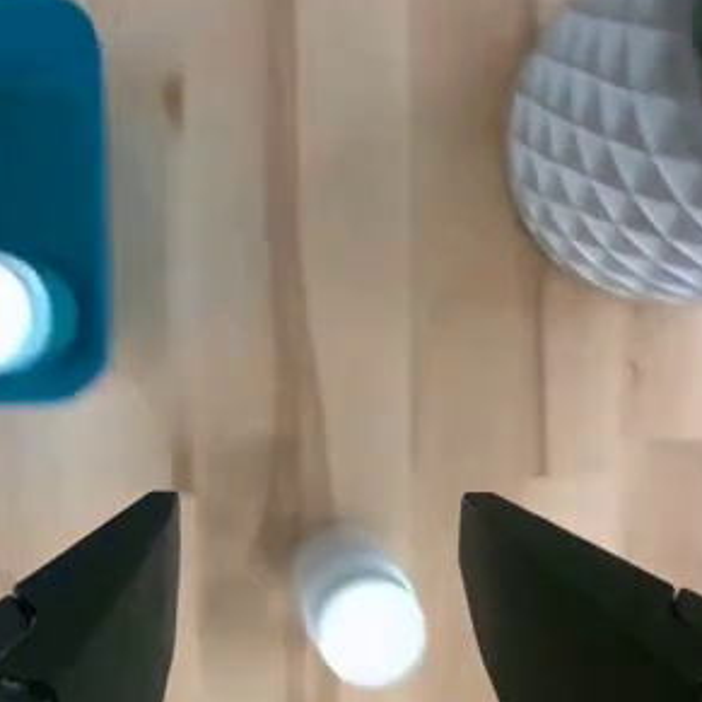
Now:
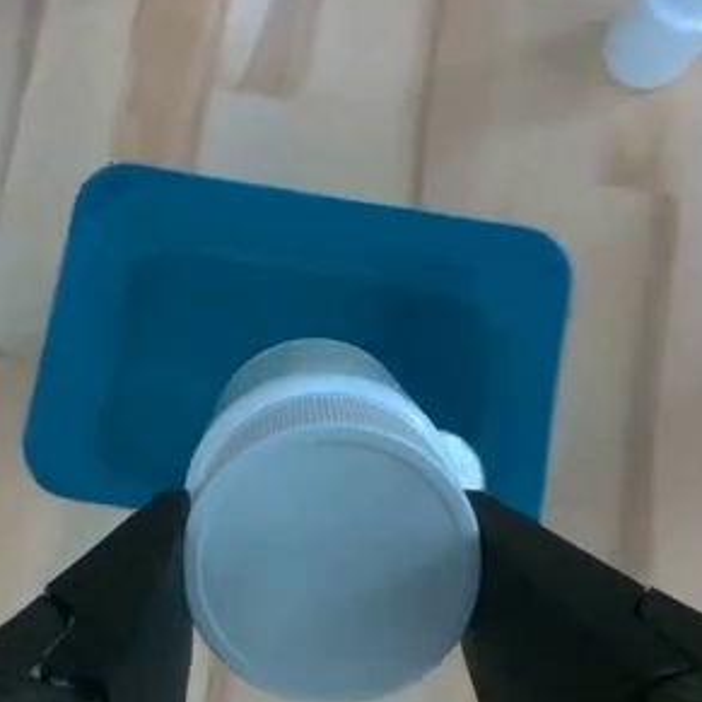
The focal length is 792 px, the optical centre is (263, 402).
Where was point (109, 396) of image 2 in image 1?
out of view
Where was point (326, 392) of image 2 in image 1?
moved
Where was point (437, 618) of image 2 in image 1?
moved
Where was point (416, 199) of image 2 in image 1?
out of view
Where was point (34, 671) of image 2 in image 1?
on the gripper
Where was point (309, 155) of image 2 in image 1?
out of view
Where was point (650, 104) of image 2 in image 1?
out of view
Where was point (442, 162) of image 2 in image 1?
out of view
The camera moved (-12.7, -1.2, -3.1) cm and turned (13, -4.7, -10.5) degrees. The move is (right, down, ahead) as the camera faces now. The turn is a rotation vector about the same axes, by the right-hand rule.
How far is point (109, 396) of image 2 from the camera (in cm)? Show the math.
In image 1: out of view, so can't triangulate
Depth by eye ≈ 35.2 cm
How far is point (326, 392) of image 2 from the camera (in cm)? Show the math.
In image 1: it moved, so can't triangulate
Depth by eye ≈ 10.3 cm
